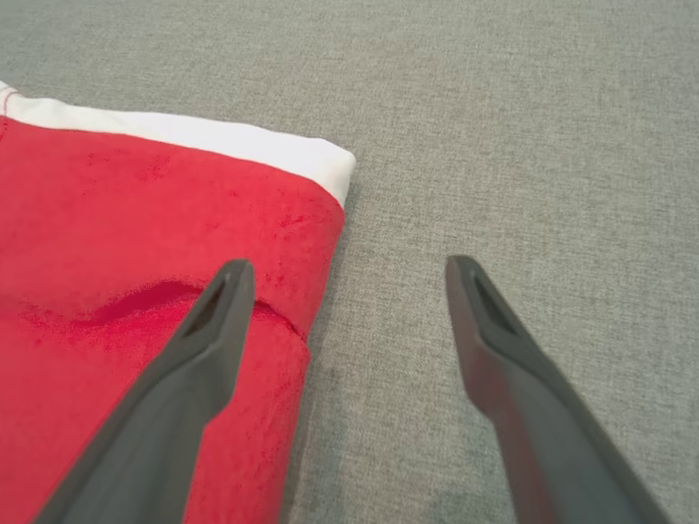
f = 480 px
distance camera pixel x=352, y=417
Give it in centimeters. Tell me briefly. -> Its depth is about 16.5 cm.
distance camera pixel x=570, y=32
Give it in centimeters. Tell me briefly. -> Its depth is about 22.7 cm.
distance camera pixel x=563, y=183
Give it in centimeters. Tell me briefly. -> Its depth is about 19.2 cm.
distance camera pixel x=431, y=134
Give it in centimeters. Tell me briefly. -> Its depth is about 20.7 cm.
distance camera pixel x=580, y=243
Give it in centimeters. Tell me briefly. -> Its depth is about 18.1 cm.
